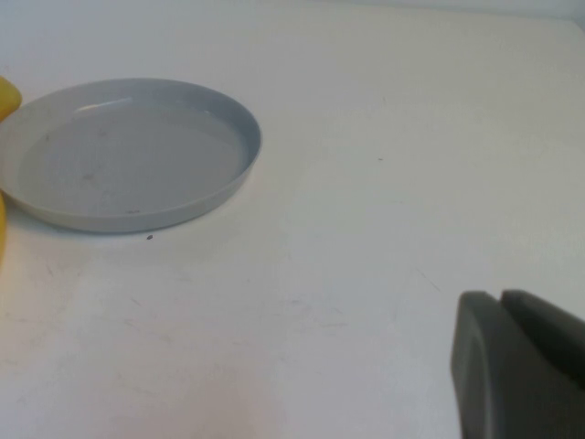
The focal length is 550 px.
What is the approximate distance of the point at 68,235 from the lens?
34.8 centimetres

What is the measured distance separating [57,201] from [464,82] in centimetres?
41.2

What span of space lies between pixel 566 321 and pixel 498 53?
614 mm

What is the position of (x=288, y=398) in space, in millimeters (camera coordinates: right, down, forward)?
(-1, 80, 267)

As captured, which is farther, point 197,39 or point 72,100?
point 197,39

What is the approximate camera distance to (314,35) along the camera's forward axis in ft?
2.13

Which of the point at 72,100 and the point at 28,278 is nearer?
the point at 28,278

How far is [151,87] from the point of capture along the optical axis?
18.53 inches

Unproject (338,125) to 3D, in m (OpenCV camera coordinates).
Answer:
(0.042, -0.092, 0.483)

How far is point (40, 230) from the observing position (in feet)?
1.15

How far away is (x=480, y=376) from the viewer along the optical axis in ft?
0.33

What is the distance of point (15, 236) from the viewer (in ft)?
1.13

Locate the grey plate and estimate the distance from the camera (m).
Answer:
(129, 160), 0.409 m

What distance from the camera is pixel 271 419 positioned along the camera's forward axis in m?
0.26

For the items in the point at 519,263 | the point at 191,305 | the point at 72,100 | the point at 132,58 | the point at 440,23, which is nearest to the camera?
the point at 191,305

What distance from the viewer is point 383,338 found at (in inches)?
11.81

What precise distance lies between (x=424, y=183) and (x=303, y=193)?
9.6cm

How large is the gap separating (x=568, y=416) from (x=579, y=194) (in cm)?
40.3
